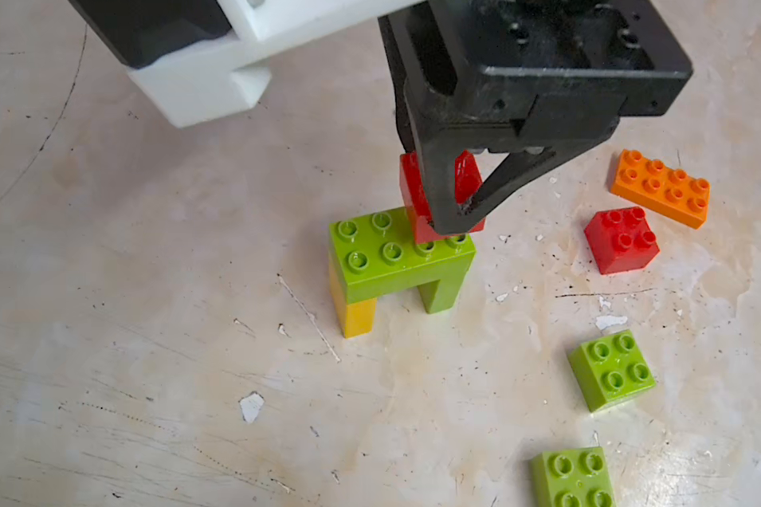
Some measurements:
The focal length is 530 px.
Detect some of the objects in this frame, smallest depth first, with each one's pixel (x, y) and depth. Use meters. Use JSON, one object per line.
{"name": "green toy brick", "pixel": [375, 255], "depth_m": 0.242}
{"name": "green toy brick", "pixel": [608, 371], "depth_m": 0.280}

